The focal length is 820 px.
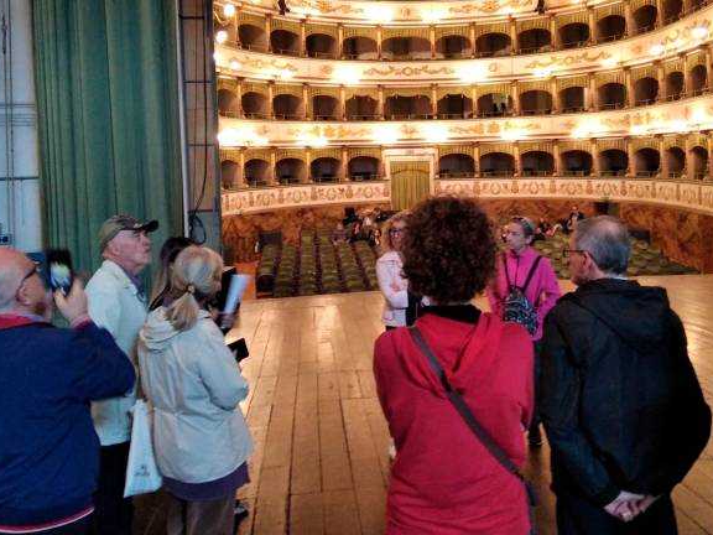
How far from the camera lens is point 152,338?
2949mm

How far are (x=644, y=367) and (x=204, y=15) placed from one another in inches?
229

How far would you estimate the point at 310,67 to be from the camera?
2985 centimetres

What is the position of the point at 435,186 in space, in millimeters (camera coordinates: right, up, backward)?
(3052, 3145, -31834)

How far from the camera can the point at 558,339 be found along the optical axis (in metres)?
2.51

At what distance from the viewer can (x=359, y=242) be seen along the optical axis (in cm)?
2466

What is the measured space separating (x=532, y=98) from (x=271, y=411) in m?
28.4

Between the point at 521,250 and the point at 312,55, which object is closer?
the point at 521,250

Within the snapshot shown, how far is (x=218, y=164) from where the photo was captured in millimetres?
7630

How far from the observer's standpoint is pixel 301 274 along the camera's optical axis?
58.8 feet

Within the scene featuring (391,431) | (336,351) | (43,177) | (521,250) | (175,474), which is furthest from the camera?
(336,351)

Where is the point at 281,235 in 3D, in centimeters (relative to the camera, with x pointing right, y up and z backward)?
(-261, 110, -2903)

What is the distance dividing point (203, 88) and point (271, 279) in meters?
9.60

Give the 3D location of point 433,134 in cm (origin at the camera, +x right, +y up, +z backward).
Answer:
(302, 518, -3198)

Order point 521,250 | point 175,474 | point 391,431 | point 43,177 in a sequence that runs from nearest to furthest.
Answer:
point 391,431 < point 175,474 < point 521,250 < point 43,177

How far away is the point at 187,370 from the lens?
2.95 meters

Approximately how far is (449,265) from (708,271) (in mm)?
20767

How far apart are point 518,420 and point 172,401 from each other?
140cm

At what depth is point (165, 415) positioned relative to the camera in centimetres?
305

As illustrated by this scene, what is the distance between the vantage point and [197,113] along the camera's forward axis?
7412 mm

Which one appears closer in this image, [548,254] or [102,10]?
[102,10]

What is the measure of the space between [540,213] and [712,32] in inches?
418

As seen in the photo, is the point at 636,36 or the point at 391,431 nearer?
the point at 391,431
